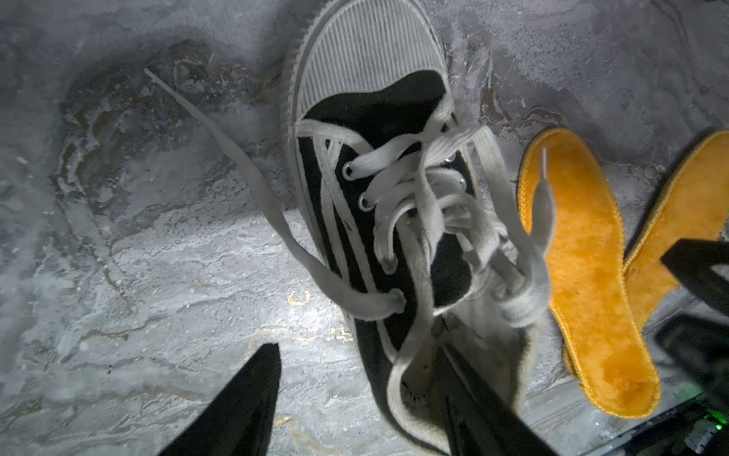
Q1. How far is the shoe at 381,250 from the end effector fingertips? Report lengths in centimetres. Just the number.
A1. 4.5

